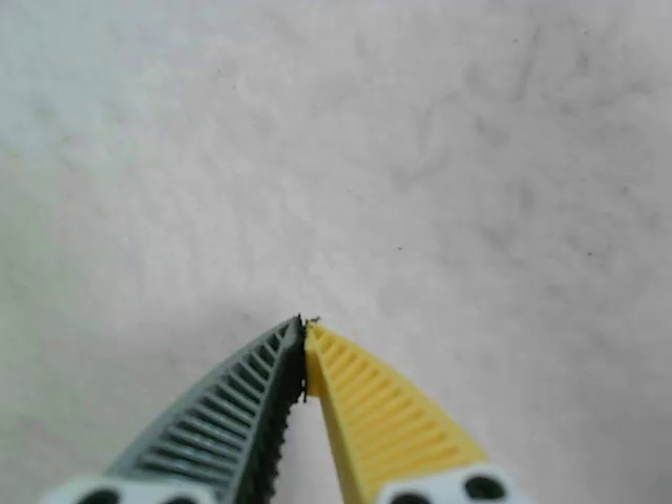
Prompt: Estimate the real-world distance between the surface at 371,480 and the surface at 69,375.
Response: The real-world distance between the surface at 371,480 and the surface at 69,375 is approximately 10.8 centimetres.

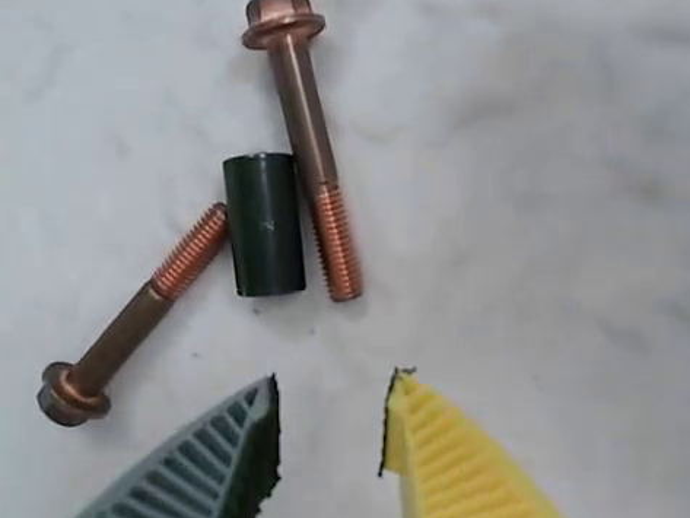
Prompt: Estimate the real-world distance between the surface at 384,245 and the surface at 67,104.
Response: The real-world distance between the surface at 384,245 and the surface at 67,104 is approximately 9.6 centimetres.

